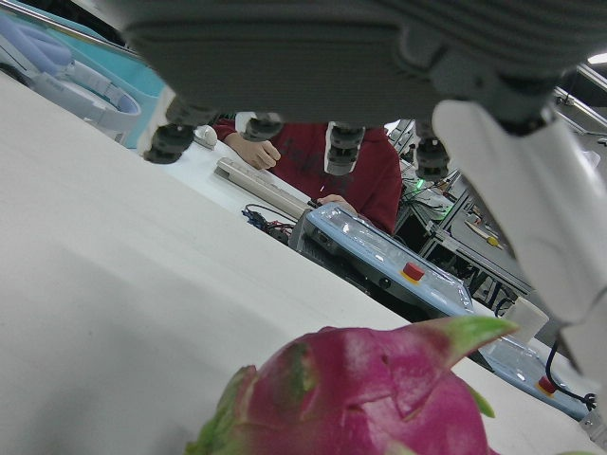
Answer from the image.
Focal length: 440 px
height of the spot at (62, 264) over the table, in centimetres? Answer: Roughly 0.0 cm.
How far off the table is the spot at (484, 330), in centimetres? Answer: Roughly 12.5 cm.
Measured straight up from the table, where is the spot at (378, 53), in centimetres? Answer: Roughly 18.2 cm.
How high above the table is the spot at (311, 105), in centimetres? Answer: Roughly 16.8 cm.
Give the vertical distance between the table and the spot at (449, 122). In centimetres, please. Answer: Roughly 18.0 cm.
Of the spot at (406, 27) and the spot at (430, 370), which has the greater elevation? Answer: The spot at (406, 27).
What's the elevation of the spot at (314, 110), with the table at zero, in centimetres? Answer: Roughly 16.7 cm.
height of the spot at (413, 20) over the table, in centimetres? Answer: Roughly 18.9 cm.
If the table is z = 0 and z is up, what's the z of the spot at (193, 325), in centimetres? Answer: Roughly 0.0 cm.
